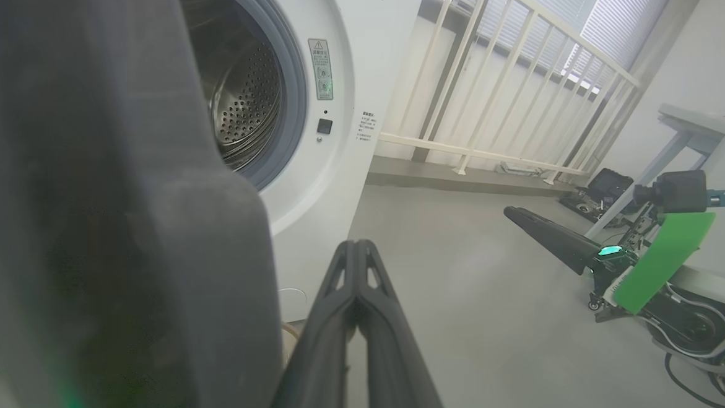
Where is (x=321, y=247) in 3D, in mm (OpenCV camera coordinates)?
(-78, 81, 573)

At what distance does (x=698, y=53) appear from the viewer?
1510 mm

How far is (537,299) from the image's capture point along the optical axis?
1014mm

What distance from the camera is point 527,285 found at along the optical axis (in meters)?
1.06

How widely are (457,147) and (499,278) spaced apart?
720mm

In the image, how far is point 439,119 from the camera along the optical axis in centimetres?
143.3

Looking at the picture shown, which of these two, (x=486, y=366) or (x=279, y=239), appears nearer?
(x=279, y=239)

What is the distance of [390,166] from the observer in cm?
150.6

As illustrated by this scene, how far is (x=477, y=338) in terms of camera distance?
79.9 cm

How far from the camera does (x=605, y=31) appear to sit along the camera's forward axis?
5.007 feet

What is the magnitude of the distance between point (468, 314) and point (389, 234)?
0.37m

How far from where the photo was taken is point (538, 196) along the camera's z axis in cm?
181.3

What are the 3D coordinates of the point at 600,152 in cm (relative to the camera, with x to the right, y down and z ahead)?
(153.8, -33.1, 194.9)

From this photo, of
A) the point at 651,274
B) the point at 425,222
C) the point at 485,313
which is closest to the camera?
the point at 651,274

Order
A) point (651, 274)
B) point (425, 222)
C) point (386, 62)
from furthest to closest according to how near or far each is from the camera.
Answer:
point (425, 222) → point (386, 62) → point (651, 274)

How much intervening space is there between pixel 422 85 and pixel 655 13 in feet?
4.77

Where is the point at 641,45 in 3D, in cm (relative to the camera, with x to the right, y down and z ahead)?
(158.5, -90.1, 165.0)

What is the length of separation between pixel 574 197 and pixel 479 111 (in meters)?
0.91

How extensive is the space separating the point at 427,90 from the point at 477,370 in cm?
109.4

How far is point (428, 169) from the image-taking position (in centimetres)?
156.9

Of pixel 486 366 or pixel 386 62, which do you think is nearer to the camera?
pixel 386 62

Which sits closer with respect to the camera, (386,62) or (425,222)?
(386,62)

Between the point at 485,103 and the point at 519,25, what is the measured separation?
13.85 inches
